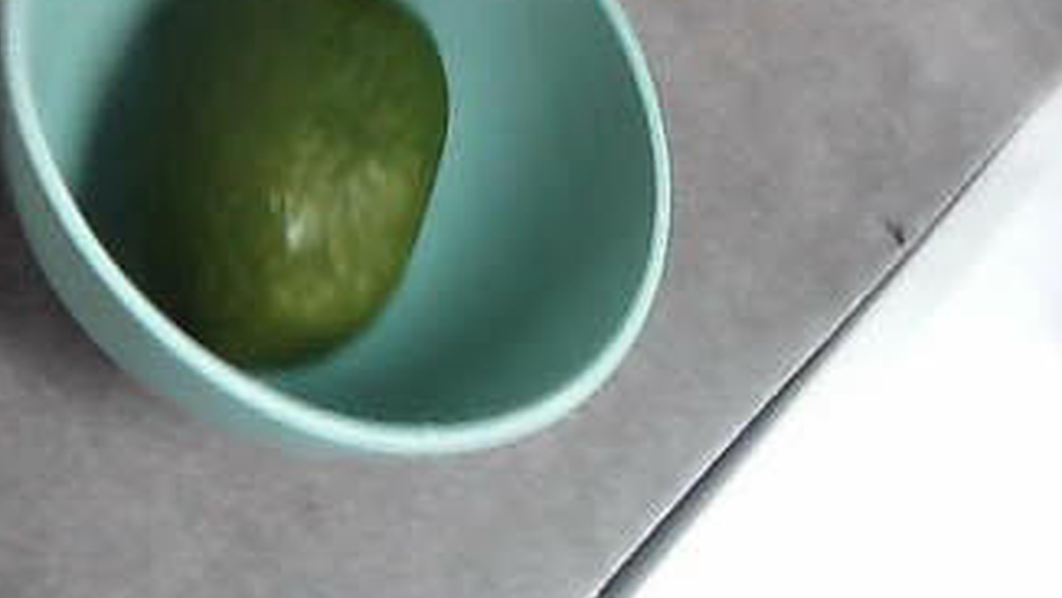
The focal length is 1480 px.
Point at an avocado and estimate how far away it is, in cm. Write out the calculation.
Location: (285, 158)
Opposite edges: (114, 73), (421, 226)
Size in the image = √((421 − 114)² + (226 − 73)²) = 343 px
True size ≈ 6.4 cm
Distance from the camera = focal length × true size ÷ size in the image = 1480 × 6.4 ÷ 343 = 27.6 cm
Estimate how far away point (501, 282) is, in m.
0.305
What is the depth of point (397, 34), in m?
0.281
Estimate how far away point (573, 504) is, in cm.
34.9
